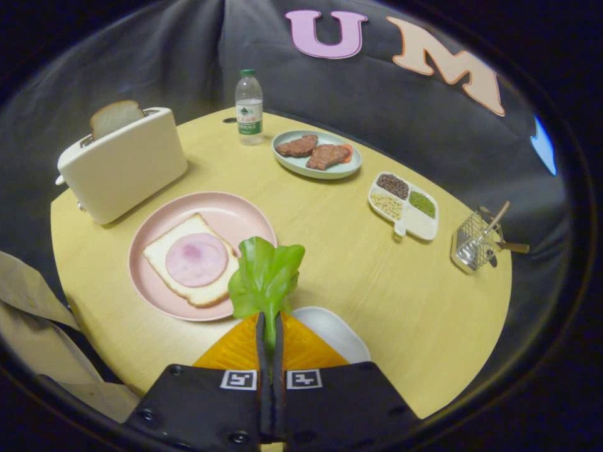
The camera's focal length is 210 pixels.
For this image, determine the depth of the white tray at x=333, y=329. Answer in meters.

0.225m.

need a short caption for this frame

A gripper holds a green leaf over a table set with food for making a sandwich.

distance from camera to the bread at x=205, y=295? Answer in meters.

0.205m.

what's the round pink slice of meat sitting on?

a slice of bread

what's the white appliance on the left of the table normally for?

It's a toaster, used for browning slices of bread.

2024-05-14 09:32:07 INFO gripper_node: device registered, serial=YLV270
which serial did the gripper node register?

The gripper node registered serial YLV270.

